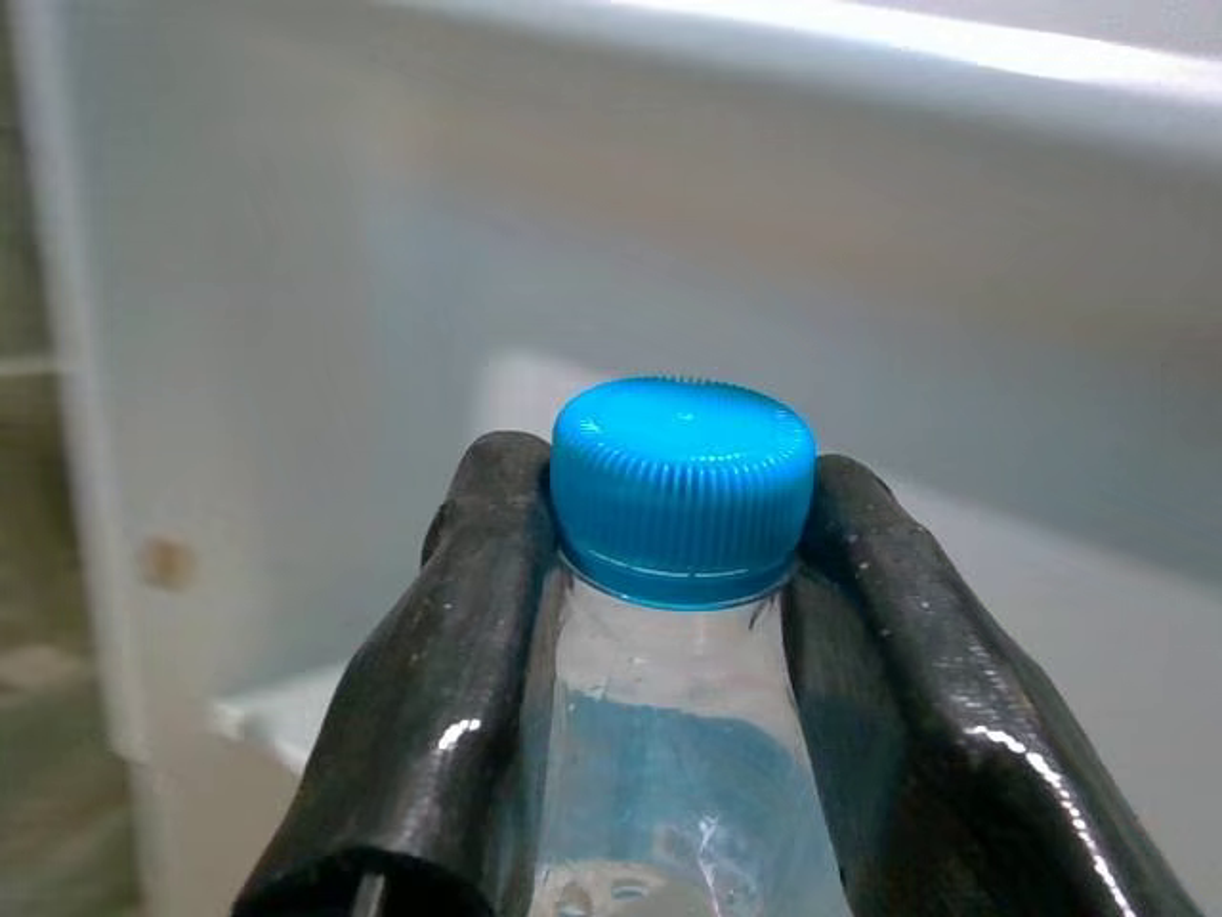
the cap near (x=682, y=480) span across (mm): 27
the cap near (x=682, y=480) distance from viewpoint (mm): 74
